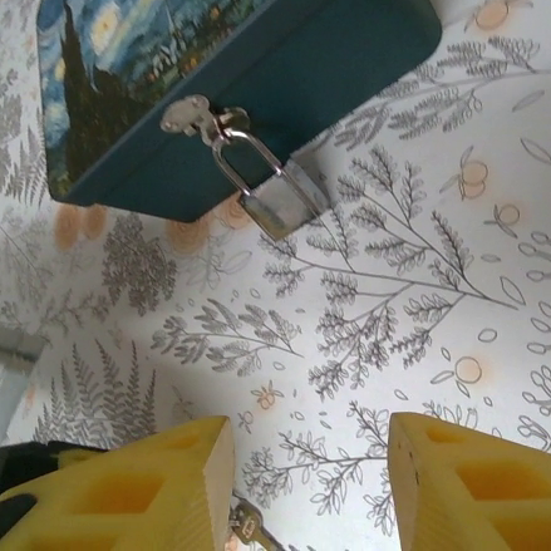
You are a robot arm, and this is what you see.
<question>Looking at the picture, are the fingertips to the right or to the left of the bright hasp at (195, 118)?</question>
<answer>right</answer>
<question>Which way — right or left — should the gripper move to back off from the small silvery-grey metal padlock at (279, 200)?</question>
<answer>right</answer>
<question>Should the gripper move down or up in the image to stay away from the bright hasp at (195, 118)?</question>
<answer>down</answer>
